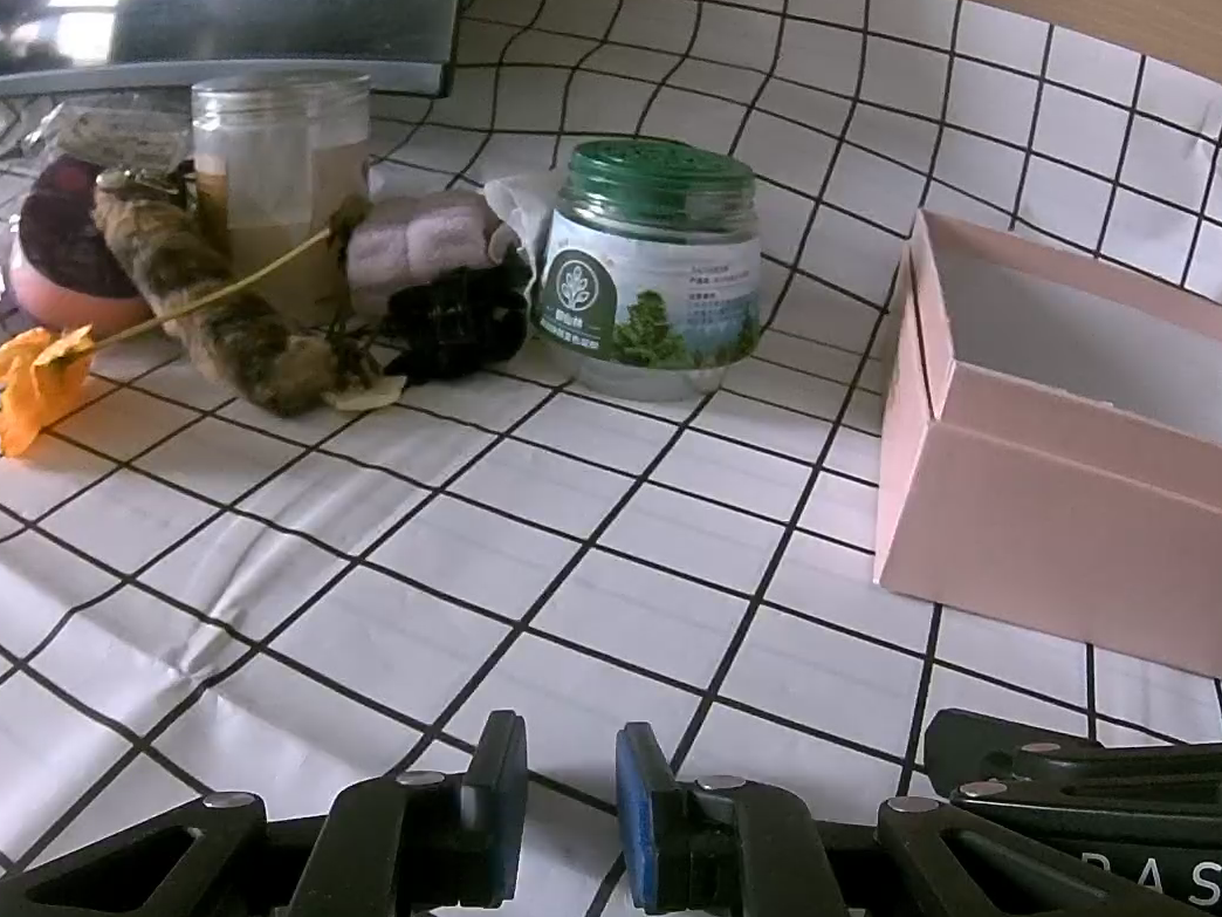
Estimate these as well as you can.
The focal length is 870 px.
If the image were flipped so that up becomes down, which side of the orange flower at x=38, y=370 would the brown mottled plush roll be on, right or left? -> Right.
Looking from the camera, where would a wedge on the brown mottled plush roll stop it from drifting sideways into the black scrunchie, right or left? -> Right.
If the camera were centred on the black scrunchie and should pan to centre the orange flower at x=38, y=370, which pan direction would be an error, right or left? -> Right.
